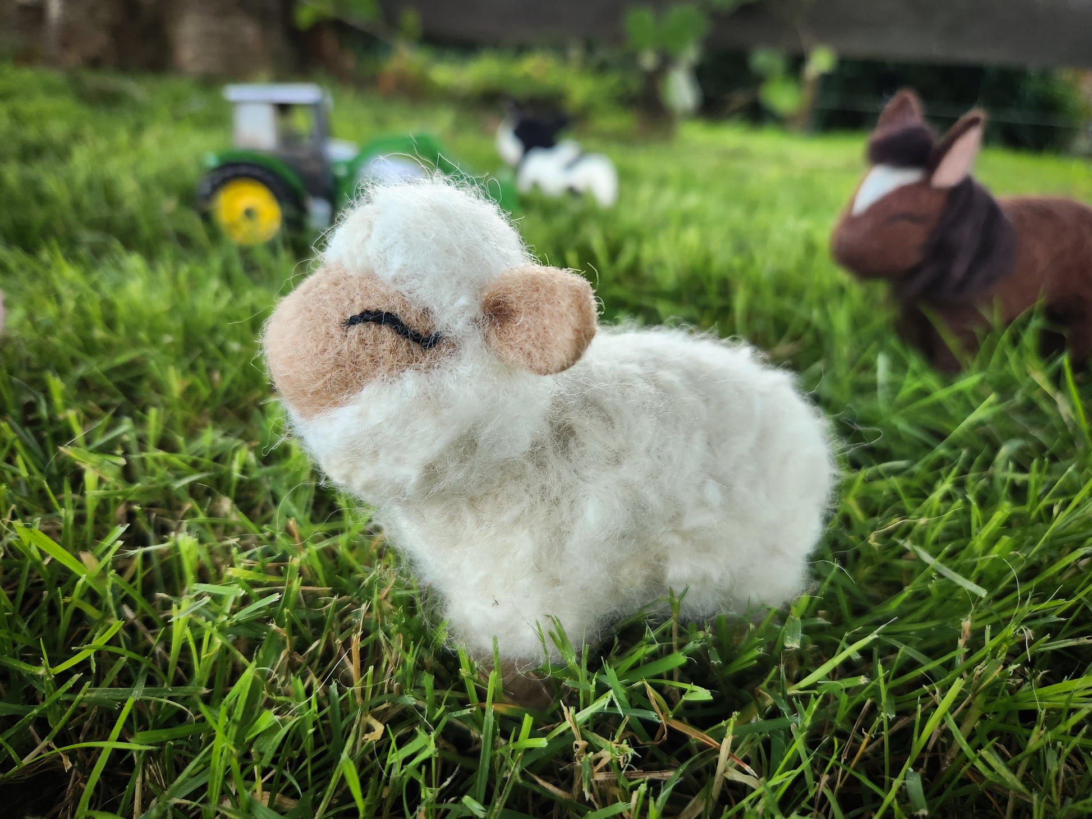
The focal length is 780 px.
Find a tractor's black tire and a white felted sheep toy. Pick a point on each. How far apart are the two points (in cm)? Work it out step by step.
Tractor's black tire: at (258, 176), depth: about 28.9 cm
White felted sheep toy: at (538, 429), depth: about 11.7 cm
Difference in the image plane: about 13.8 cm
Depth difference = 28.9 - 11.7 = 17.2 cm
Distance = sqrt(difference in the image plane^2 + depth difference^2) = sqrt(13.8^2 + 17.2^2) = 22.1 cm
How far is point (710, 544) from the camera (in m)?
0.126
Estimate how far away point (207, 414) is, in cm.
18.8
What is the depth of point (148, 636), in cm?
13.6
